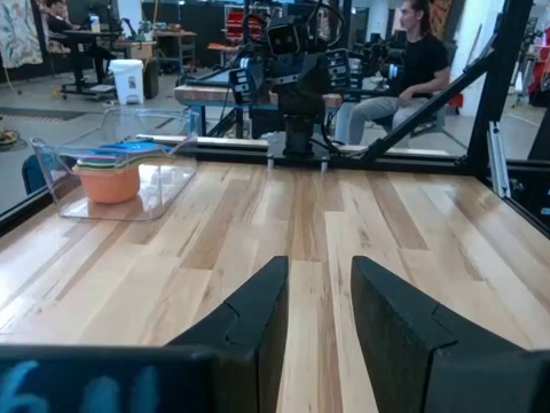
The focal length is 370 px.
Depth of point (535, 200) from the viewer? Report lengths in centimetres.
73.4
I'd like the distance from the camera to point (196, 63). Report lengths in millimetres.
4781
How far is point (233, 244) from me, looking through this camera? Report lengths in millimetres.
473
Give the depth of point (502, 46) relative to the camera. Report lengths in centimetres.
63.0
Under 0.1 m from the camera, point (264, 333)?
yep
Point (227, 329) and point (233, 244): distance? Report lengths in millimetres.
412
